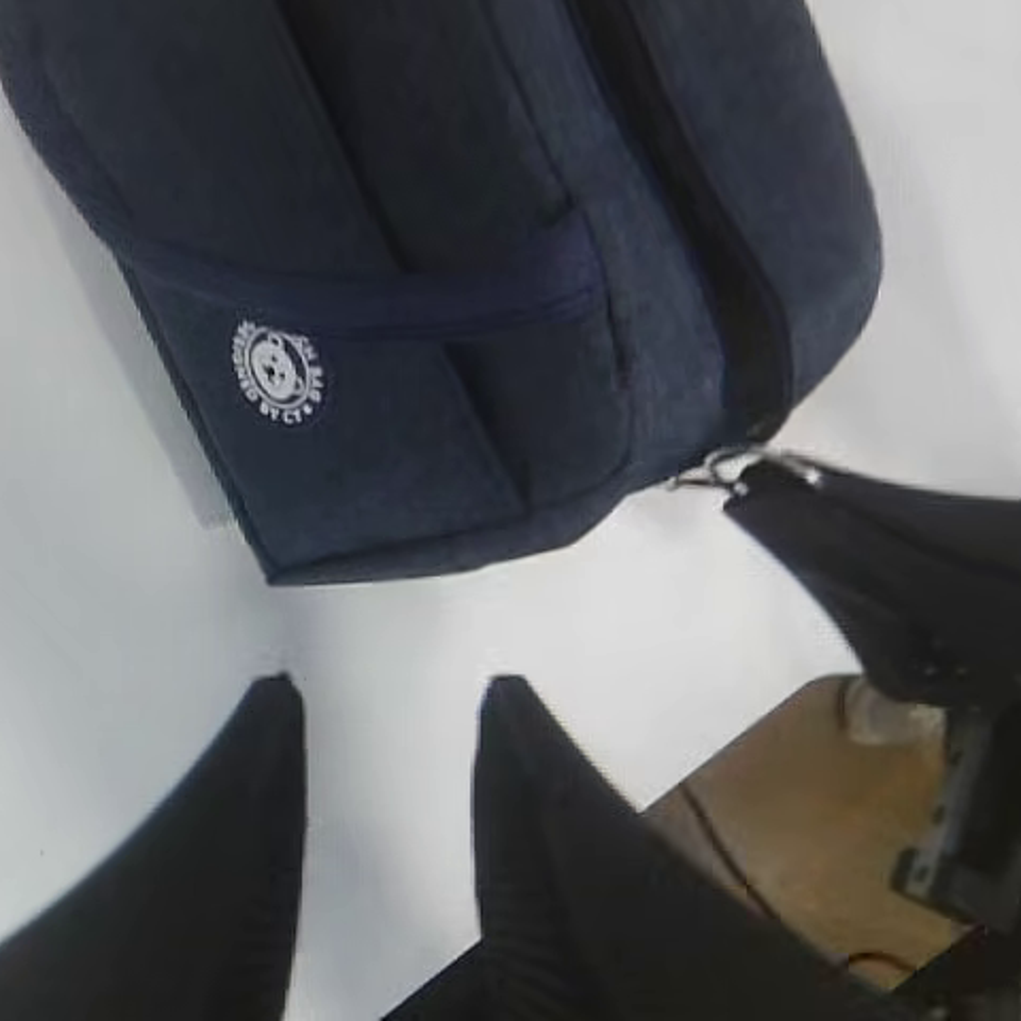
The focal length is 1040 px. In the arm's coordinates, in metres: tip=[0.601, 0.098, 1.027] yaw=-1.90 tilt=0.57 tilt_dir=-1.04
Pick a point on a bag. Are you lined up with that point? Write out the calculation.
Bag: at (473, 264)
Going straight down, the gripper lands at: (92, 617)
Error right in the image ≈ 0.052 m
Error up in the image ≈ 0.085 m
Image right, in the arm's axes = (cos(yaw), sin(yaw)) = (cos(-1.90), sin(-1.90)) = (-0.323, -0.946)
Image up, in the arm's axes = (-sin(yaw), cos(yaw)) = (0.946, -0.323)
Move = error right × image right + error up × image up = 0.052 × (-0.323, -0.946) + 0.085 × (0.946, -0.323) = (0.064, -0.077) m
New position = tip + move = (0.601, 0.098) + (0.064, -0.077) = (0.665, 0.021) m
Distance to move = √(0.064² + (-0.077)²) = 0.100 m
Lined up (within 0.02 m)? 0.100 ≥ 0.02, so no
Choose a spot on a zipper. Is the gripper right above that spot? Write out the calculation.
Zipper: at (747, 313)
Going straight down, the gripper lands at: (92, 617)
Error right in the image ≈ 0.131 m
Error up in the image ≈ 0.083 m
Image right, in the arm's axes = (cos(yaw), sin(yaw)) = (cos(-1.90), sin(-1.90)) = (-0.323, -0.946)
Image up, in the arm's axes = (-sin(yaw), cos(yaw)) = (0.946, -0.323)
Move = error right × image right + error up × image up = 0.131 × (-0.323, -0.946) + 0.083 × (0.946, -0.323) = (0.036, -0.151) m
New position = tip + move = (0.601, 0.098) + (0.036, -0.151) = (0.637, -0.053) m
Distance to move = √(0.036² + (-0.151)²) = 0.155 m
Lined up (within 0.02 m)? 0.155 ≥ 0.02, so no
